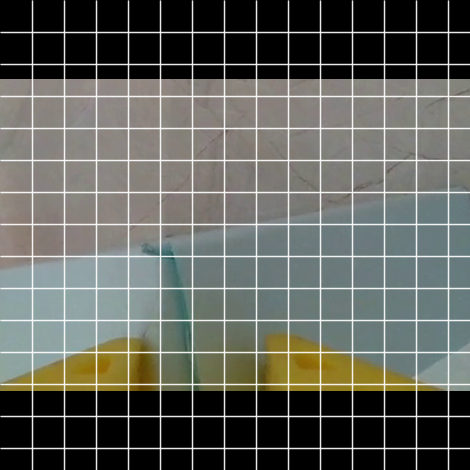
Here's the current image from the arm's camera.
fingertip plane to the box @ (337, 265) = 2.6 cm
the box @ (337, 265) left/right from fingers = 2.9 cm right
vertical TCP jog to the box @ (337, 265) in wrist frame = 0.2 cm up
